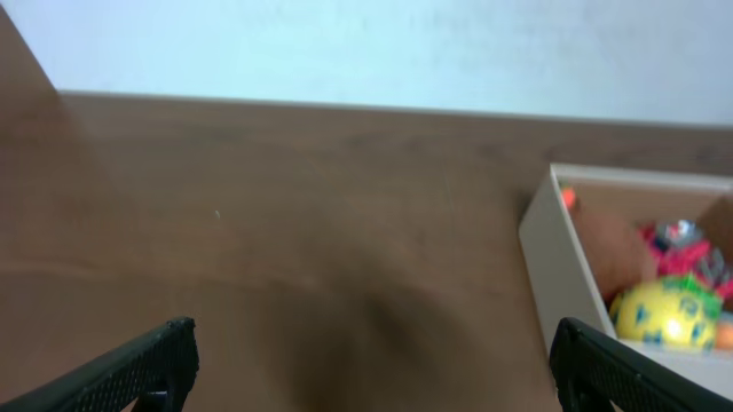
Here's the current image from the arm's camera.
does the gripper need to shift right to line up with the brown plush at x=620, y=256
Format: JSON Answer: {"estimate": true}
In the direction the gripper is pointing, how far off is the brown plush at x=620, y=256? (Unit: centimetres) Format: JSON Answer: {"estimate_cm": 19.6}
